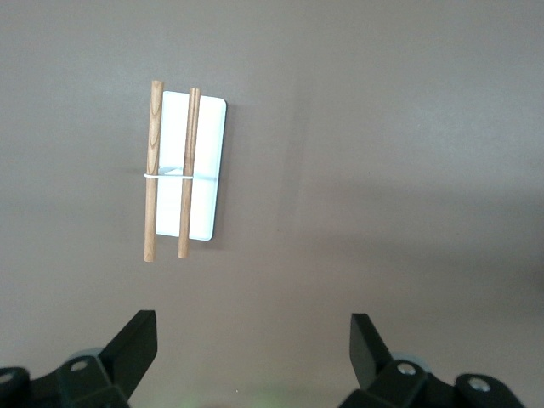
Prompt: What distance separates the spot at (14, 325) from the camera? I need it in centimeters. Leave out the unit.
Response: 62.1

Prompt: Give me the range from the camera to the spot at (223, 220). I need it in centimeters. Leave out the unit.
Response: 57.4

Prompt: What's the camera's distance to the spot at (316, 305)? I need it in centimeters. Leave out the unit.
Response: 60.2

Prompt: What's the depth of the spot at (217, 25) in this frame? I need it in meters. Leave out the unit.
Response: 0.512

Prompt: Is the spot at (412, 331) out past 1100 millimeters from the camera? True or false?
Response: false

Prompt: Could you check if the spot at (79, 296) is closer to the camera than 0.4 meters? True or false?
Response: false

